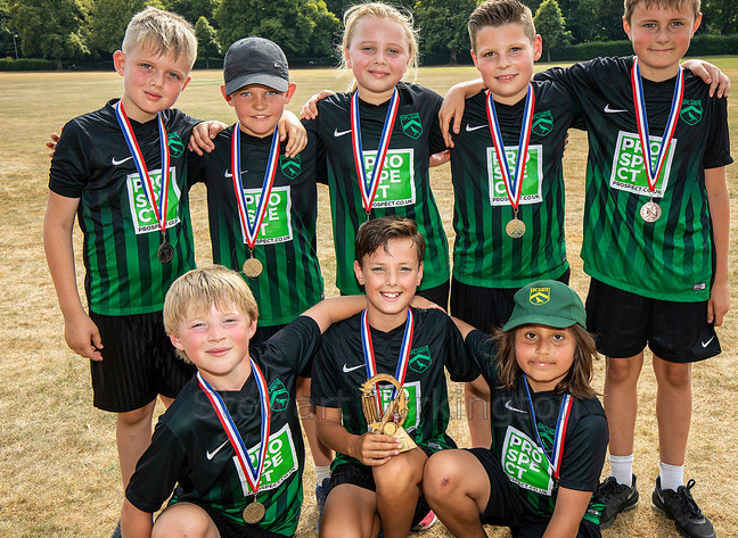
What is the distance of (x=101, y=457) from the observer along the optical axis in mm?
3870

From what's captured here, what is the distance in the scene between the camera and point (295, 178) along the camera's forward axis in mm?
3330

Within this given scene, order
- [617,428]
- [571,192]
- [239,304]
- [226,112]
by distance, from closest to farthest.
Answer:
[239,304], [617,428], [571,192], [226,112]

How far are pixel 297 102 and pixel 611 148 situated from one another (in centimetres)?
2042

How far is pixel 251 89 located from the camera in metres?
3.27

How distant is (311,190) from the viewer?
345cm

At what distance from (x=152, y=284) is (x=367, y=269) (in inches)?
40.6

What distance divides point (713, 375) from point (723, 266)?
65.9 inches

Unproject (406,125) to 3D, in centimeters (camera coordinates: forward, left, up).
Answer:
(337, -19, 72)

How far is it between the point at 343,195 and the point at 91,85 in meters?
38.3

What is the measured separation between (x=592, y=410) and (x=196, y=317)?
63.3 inches

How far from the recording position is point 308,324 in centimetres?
295

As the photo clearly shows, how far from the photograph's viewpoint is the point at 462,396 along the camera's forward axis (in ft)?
14.2

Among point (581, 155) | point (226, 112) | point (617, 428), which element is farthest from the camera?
point (226, 112)

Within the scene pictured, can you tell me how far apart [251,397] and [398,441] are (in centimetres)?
61

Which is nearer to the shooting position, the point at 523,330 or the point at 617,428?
the point at 523,330

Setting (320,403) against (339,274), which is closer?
(320,403)

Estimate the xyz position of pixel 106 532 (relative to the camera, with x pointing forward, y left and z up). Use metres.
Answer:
(3.25, 1.27, -1.28)

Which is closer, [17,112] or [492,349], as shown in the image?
[492,349]

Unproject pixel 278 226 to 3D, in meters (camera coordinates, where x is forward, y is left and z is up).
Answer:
(3.29, 0.44, 0.20)

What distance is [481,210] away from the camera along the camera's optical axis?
3.31 m

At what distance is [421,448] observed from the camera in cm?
298

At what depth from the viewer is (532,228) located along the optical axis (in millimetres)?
3277
